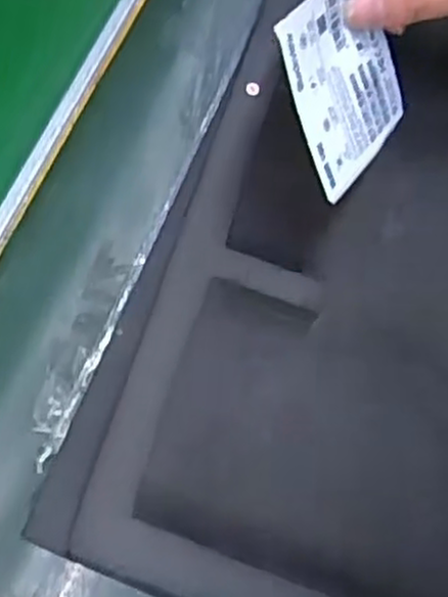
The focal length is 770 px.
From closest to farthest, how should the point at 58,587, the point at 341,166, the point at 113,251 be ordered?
the point at 341,166
the point at 58,587
the point at 113,251

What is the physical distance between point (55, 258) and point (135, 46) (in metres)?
0.136

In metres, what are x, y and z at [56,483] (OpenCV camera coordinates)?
(-0.072, 0.078, 0.343)

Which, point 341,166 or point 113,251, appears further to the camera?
point 113,251

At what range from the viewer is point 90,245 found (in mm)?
404

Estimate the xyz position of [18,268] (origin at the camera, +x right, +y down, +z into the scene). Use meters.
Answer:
(-0.106, -0.016, 0.398)

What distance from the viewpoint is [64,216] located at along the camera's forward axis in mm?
407

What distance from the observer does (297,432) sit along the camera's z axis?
346 mm

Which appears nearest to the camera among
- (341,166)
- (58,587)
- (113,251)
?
(341,166)

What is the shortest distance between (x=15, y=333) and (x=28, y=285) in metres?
0.025

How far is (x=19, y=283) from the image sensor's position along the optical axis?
1.297 ft

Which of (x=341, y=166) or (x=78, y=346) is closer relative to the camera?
(x=341, y=166)

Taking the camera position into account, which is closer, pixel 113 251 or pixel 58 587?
pixel 58 587

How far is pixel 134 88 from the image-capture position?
43.0 cm

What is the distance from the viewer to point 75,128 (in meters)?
0.424

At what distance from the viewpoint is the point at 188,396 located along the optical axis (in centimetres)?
34.0

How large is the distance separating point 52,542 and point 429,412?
0.564ft

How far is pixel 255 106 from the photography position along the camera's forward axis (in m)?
0.362

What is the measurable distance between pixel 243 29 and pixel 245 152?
12.7 centimetres

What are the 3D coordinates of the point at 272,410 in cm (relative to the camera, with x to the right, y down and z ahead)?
(2.1, 4.8, 34.5)

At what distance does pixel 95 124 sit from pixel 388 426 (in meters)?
0.222

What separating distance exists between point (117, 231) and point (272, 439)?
138 mm

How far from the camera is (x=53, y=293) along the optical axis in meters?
0.395
